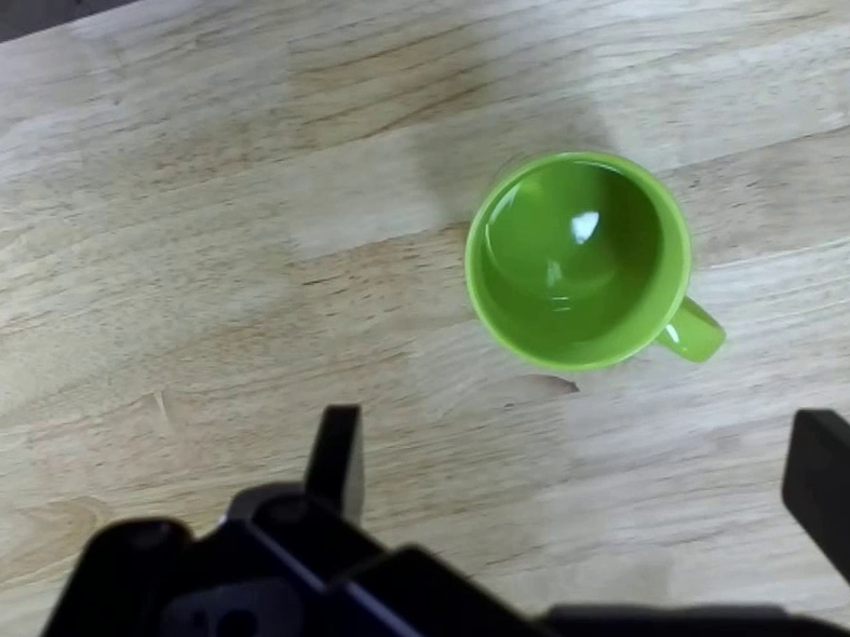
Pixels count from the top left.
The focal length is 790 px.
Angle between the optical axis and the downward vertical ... 17°
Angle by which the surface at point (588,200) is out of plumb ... 77°
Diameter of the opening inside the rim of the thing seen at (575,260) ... 7.6 centimetres
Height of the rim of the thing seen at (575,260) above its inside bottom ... 9.0 centimetres
